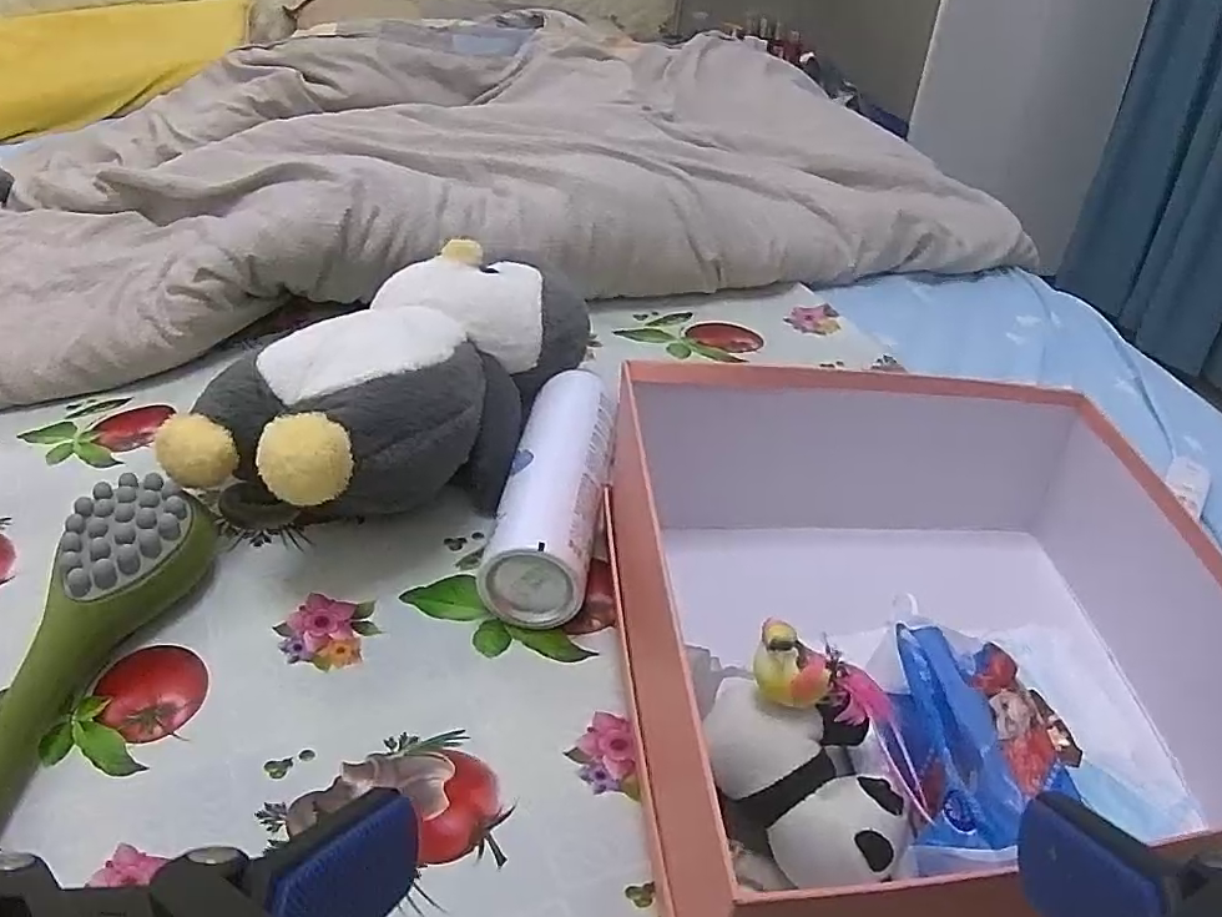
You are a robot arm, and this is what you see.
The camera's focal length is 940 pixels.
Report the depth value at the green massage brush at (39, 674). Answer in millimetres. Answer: 389 mm.
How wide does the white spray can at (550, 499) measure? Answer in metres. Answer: 0.056 m.
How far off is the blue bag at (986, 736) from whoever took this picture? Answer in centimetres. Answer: 38.3 cm.
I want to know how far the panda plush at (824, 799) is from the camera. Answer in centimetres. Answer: 37.7 cm.
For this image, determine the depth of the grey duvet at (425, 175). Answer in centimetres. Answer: 76.4 cm.
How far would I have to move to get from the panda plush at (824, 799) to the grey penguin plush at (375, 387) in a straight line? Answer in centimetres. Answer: 32.1 cm.
